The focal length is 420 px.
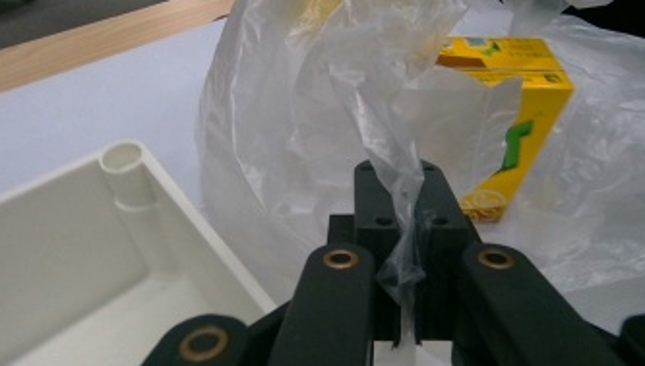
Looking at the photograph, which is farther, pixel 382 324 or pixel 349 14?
pixel 349 14

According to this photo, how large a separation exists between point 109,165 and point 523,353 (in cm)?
17.4

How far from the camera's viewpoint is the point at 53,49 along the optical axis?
15.36 inches

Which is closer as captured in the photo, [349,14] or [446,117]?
[446,117]

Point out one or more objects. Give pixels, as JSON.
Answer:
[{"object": "plastic bag", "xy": [347, 82]}]

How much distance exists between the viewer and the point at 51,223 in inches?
7.15

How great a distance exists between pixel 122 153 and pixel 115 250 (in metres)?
0.054

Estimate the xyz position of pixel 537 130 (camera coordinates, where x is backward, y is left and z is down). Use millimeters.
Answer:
(-194, -103, -25)

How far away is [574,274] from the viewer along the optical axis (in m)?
0.224

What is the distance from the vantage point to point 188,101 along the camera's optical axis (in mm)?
320

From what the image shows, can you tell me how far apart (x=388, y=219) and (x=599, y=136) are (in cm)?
25.9

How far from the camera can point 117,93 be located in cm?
32.6

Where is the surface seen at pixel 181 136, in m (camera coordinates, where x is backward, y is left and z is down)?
(-0.297, 0.097, -0.032)

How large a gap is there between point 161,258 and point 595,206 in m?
0.252

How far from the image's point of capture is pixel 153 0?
5.078 ft

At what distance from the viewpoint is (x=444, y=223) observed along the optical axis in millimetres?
80

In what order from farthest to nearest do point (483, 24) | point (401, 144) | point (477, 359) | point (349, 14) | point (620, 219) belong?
1. point (483, 24)
2. point (620, 219)
3. point (349, 14)
4. point (401, 144)
5. point (477, 359)

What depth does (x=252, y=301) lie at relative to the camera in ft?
0.467
